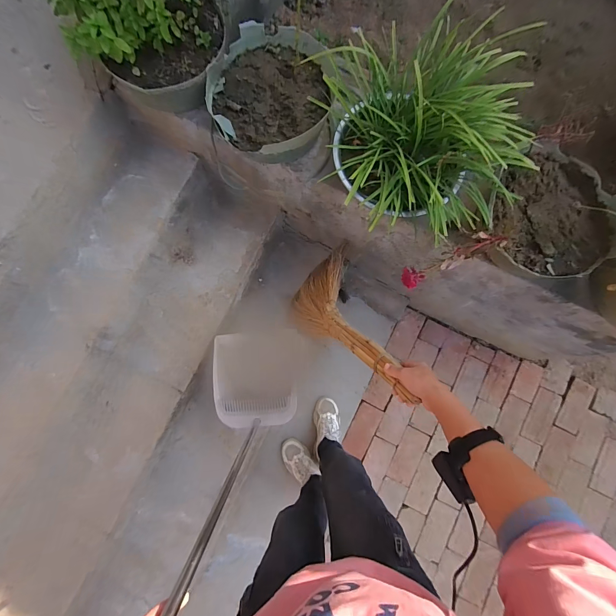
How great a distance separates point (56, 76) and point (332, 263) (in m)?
0.957

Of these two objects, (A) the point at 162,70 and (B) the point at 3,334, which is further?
(B) the point at 3,334

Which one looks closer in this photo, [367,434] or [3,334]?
[3,334]

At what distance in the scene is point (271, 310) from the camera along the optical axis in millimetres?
1214

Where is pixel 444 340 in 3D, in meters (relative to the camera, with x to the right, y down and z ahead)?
(0.608, 0.144, 1.386)

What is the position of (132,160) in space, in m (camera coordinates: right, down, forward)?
(-0.561, -0.470, 0.992)

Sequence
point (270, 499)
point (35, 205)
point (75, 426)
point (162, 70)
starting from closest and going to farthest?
point (162, 70) < point (35, 205) < point (75, 426) < point (270, 499)

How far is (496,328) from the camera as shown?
3.971 ft

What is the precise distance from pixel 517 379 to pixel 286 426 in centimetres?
102.6

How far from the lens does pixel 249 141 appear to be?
2.665 ft

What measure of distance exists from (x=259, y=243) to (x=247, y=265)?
3.55 inches

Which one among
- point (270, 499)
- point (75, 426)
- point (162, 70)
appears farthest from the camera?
point (270, 499)

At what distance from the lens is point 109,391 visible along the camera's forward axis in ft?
3.383

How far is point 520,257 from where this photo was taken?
2.466 ft

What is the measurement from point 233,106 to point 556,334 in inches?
48.82

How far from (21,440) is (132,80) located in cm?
106.3

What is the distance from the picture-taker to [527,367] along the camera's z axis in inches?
54.08

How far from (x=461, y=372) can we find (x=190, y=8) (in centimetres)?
153.9

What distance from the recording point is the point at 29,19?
91.4cm

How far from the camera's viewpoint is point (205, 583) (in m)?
1.124

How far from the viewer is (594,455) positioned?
1340 mm

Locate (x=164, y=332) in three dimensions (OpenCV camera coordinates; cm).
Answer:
(-48.9, 8.3, 105.7)

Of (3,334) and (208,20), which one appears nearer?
(208,20)
